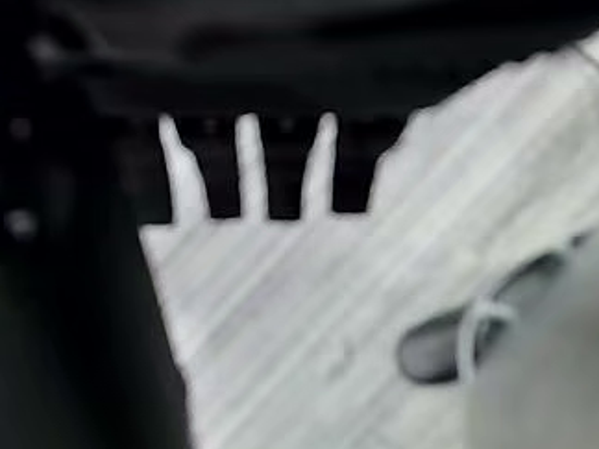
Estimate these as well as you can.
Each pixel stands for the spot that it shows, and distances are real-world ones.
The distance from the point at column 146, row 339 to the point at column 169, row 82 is 0.030 m.
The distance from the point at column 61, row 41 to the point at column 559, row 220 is 0.650 m.
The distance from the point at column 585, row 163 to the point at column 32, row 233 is 0.678 m.
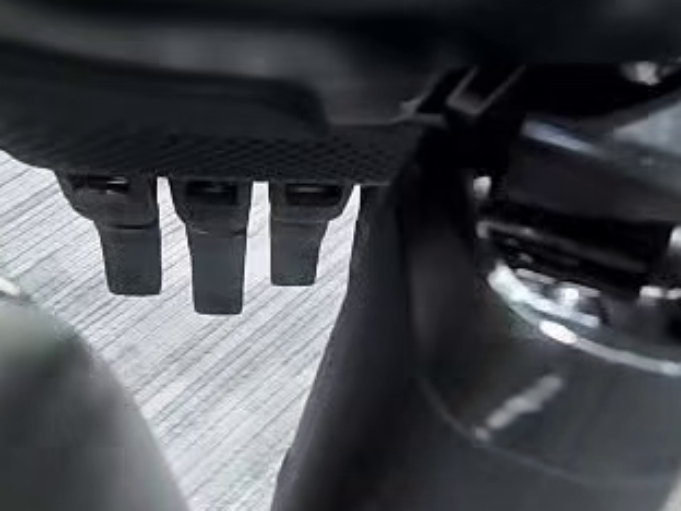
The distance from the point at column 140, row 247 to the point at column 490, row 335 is 0.096 m.
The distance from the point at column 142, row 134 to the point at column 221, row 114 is 0.012 m.
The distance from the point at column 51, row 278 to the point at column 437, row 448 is 0.580 m.
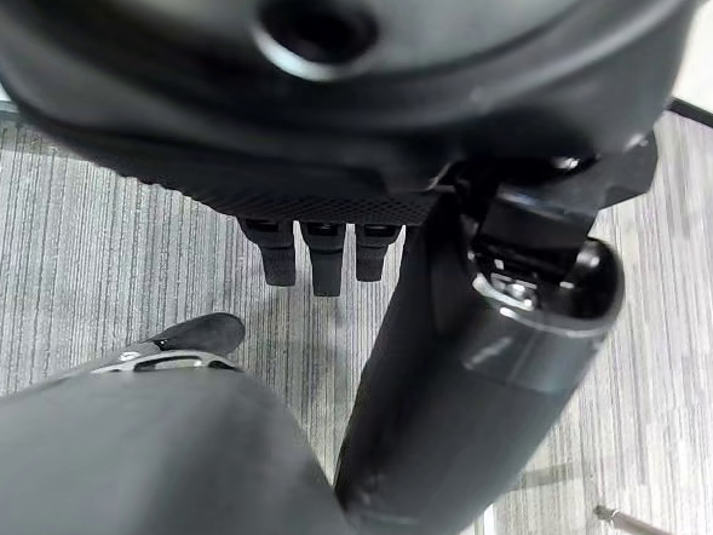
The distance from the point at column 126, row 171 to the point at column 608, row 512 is 1.035 m.
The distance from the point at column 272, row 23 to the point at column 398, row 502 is 0.099 m.
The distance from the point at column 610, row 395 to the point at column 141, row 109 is 1.013 m.
